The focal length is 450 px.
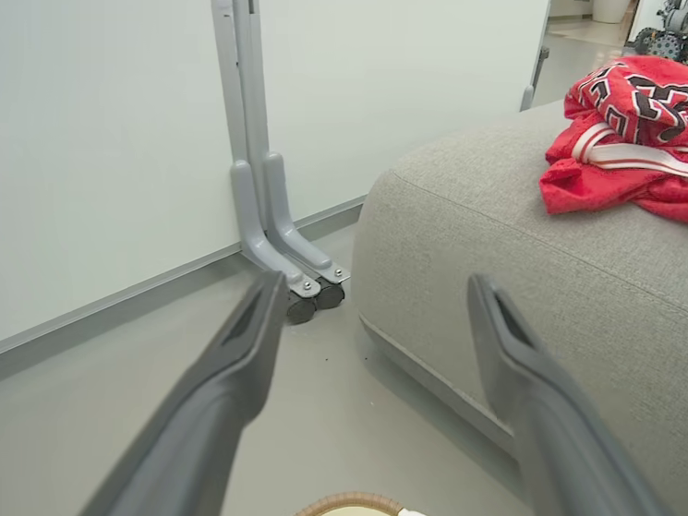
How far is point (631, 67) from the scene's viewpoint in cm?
43.8

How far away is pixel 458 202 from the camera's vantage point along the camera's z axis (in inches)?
19.03

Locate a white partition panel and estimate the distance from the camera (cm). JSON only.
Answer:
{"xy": [3, 130], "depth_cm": 54.8}

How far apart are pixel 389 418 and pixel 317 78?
602mm

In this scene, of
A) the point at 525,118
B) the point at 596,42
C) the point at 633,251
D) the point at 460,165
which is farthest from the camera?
the point at 596,42

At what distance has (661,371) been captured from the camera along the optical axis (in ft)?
1.136

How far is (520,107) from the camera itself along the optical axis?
4.609 feet

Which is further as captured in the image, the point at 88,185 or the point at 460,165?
the point at 88,185

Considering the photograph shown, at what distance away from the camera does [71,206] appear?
638 millimetres

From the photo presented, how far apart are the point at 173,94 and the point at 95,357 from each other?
16.78 inches

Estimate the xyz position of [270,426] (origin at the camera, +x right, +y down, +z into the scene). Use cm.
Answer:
(-10.0, 23.2, 62.3)

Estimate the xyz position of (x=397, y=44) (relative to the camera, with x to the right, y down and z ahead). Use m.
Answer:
(0.112, -0.441, 0.928)

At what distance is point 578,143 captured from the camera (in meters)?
0.420

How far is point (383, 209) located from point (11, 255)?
0.497m

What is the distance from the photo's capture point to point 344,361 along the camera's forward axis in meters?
0.726

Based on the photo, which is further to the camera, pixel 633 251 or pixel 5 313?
pixel 5 313

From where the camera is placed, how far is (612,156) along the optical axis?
0.407 meters

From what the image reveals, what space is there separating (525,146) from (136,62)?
522 millimetres
